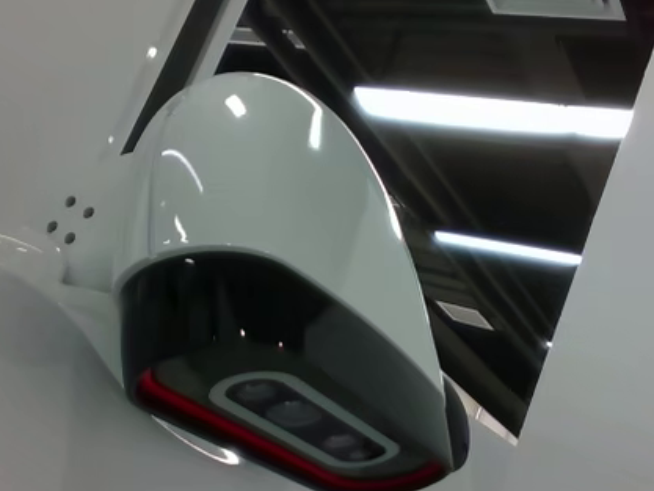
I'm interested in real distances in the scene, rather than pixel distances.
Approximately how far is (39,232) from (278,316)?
0.114 m

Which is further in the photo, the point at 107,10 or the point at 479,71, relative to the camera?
the point at 479,71

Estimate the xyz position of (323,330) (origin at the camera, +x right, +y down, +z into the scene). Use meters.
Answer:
(-0.001, 0.022, 0.249)

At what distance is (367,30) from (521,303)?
4.618ft

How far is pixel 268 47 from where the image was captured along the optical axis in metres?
3.642

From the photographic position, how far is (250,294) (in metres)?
0.236

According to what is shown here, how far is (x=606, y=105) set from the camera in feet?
11.129

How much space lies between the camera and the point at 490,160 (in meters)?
3.769

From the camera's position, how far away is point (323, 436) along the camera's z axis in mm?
289

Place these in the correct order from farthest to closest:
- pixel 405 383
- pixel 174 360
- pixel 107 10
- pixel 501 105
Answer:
pixel 501 105, pixel 107 10, pixel 405 383, pixel 174 360

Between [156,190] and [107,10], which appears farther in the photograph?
[107,10]

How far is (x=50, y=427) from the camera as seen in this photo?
251mm

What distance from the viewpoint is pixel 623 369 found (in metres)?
0.851

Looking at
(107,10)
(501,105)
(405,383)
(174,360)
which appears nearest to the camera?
(174,360)

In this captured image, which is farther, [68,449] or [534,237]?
[534,237]

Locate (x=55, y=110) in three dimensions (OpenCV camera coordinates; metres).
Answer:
(-0.120, -0.059, 0.432)

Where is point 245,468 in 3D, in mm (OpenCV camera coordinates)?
(-27, 73, 310)

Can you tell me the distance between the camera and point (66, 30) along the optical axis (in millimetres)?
433

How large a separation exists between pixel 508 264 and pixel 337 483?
393.0 centimetres

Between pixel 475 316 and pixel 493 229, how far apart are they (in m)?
0.437

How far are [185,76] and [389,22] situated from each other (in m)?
3.348

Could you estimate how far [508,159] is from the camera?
3700mm

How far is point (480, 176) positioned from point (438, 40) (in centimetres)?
58.4
